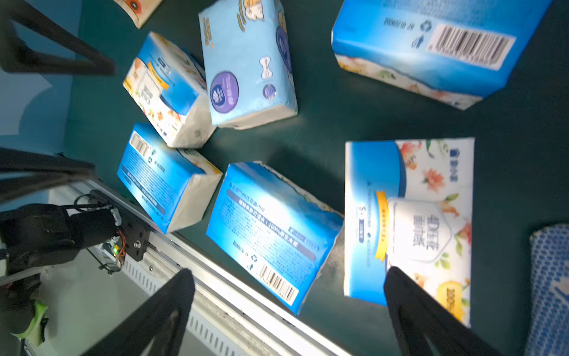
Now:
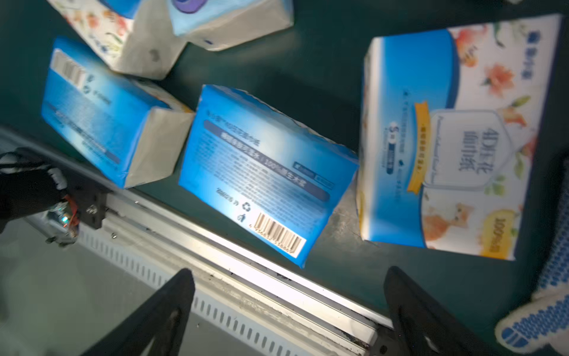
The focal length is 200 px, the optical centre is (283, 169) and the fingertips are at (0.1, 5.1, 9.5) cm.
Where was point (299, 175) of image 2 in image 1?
[293, 237]
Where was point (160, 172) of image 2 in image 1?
[192, 219]
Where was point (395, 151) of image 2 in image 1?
[364, 225]
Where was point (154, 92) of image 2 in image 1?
[194, 159]
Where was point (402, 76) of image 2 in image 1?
[366, 171]
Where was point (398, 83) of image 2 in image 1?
[364, 176]
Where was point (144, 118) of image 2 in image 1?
[186, 183]
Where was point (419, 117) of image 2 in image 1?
[380, 201]
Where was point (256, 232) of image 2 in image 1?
[261, 280]
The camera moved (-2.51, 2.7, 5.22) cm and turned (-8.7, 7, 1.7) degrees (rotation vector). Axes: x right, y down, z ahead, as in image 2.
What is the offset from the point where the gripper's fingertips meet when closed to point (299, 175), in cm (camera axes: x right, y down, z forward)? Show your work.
Match in image 1: (293, 237)
Lens distortion: small, but non-square pixels can throw off triangulation
Estimated depth ≈ 14.9 cm
Right of the camera = (x - centre x) · depth / focal length = (299 - 283) · 14.9 / 200 = 1.2 cm
Down from the camera = (y - centre y) · depth / focal length = (175 - 169) · 14.9 / 200 = 0.4 cm
From the fingertips = (right, down, depth) - fingertips = (1.2, 0.4, 14.9) - (0.1, 5.1, 9.5) = (1.1, -4.7, 5.4) cm
Between the fingers? no
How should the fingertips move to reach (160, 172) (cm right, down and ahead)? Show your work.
Match in image 1: (192, 219)
Lens distortion: small, but non-square pixels can throw off triangulation
Estimated depth ≈ 24.2 cm
Right of the camera = (x - centre x) · depth / focal length = (160 - 283) · 24.2 / 200 = -14.9 cm
Down from the camera = (y - centre y) · depth / focal length = (172 - 169) · 24.2 / 200 = 0.4 cm
From the fingertips = (right, down, depth) - fingertips = (-14.9, 0.4, 24.2) - (0.1, 5.1, 9.5) = (-15.0, -4.7, 14.7) cm
Between the fingers? no
